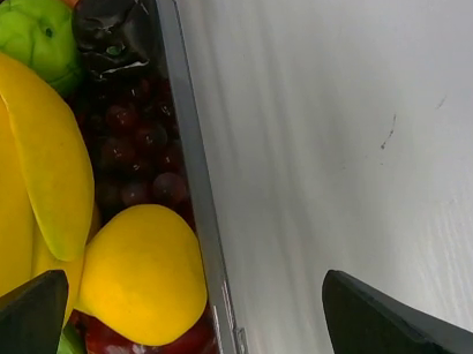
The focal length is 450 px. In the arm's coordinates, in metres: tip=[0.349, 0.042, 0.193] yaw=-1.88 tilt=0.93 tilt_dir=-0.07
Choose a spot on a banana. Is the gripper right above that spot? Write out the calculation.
Banana: pixel (49, 142)
Spot straight below the gripper: (273, 254)
Offset right in the picture ≈ -0.085 m
Offset up in the picture ≈ 0.060 m
Picture right, in the arm's axes = (cos(yaw), sin(yaw)) = (cos(-1.88), sin(-1.88)) = (-0.304, -0.953)
Picture up, in the arm's axes = (-sin(yaw), cos(yaw)) = (0.953, -0.304)
Move = offset right × picture right + offset up × picture up = -0.085 × (-0.304, -0.953) + 0.060 × (0.953, -0.304) = (0.083, 0.063) m
New position = tip + move = (0.349, 0.042) + (0.083, 0.063) = (0.432, 0.105) m
Distance to move = √(0.083² + 0.063²) = 0.104 m
Lined up (within 0.02 m)? 0.104 ≥ 0.02, so no
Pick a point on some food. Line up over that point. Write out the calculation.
Food: pixel (28, 27)
Spot straight below the gripper: (273, 254)
Offset right in the picture ≈ -0.124 m
Offset up in the picture ≈ 0.137 m
Picture right, in the arm's axes = (cos(yaw), sin(yaw)) = (cos(-1.88), sin(-1.88)) = (-0.304, -0.953)
Picture up, in the arm's axes = (-sin(yaw), cos(yaw)) = (0.953, -0.304)
Move = offset right × picture right + offset up × picture up = -0.124 × (-0.304, -0.953) + 0.137 × (0.953, -0.304) = (0.168, 0.077) m
New position = tip + move = (0.349, 0.042) + (0.168, 0.077) = (0.517, 0.119) m
Distance to move = √(0.168² + 0.077²) = 0.185 m
Already lined up (within 0.02 m)? 0.185 ≥ 0.02, so no
